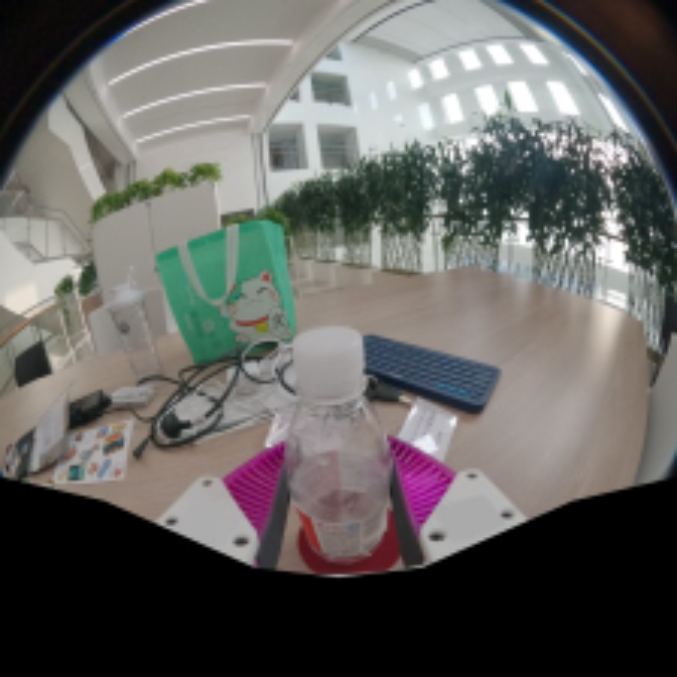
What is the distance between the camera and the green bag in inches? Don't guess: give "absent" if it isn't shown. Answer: 17.6in
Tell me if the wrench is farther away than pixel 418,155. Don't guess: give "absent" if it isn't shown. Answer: absent
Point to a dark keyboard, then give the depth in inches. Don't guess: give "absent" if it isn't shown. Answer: 433,373, 14.7in
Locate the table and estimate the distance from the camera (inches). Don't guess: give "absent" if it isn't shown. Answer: 530,318, 22.1in
